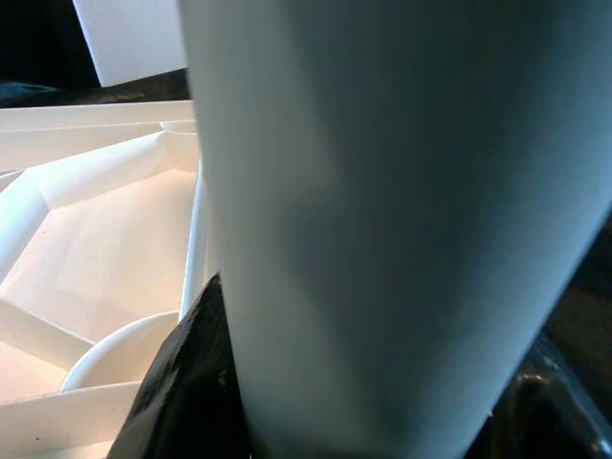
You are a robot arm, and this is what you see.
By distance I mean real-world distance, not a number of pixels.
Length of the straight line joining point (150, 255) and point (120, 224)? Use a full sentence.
Point (120, 224) lies at a distance from point (150, 255) of about 4.2 cm.
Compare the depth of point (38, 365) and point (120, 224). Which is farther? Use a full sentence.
Measured from the camera, the farther of point (38, 365) and point (120, 224) is point (120, 224).
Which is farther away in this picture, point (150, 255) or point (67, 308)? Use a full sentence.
When point (150, 255) and point (67, 308) are compared by camera distance, the farther is point (150, 255).
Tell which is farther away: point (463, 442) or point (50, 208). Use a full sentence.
Between point (50, 208) and point (463, 442), the one that lies farther from the camera is point (50, 208).
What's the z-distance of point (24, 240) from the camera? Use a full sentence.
The estimated depth of point (24, 240) from the camera is 22.8 cm.
